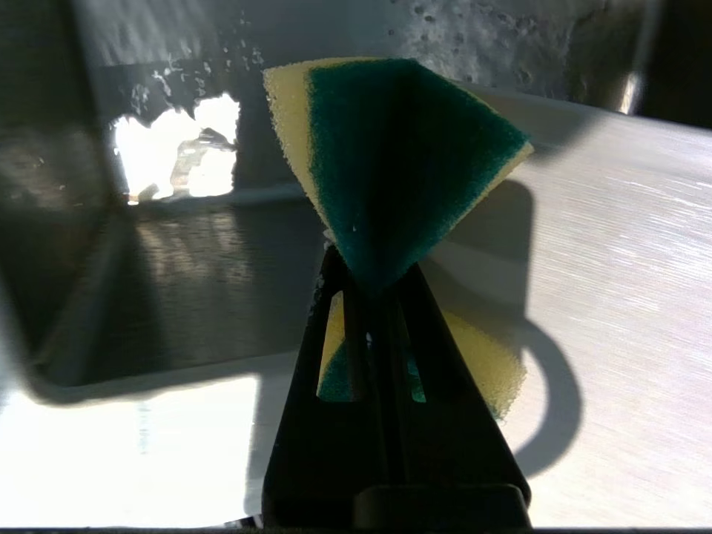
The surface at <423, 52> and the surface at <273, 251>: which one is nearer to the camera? The surface at <273, 251>.
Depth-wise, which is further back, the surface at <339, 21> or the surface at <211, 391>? The surface at <339, 21>.
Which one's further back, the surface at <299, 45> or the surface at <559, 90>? The surface at <559, 90>.
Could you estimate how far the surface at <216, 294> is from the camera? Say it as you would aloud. Two hundred eighty-three millimetres.
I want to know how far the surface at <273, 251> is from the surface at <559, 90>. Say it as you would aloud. Three hundred twenty-six millimetres.
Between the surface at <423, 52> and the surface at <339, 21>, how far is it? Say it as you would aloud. Eighty-one millimetres.
